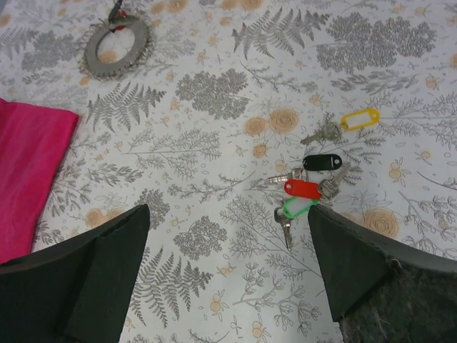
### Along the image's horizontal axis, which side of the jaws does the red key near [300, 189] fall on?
right

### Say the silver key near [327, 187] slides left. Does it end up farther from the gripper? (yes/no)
no

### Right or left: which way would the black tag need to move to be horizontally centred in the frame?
left

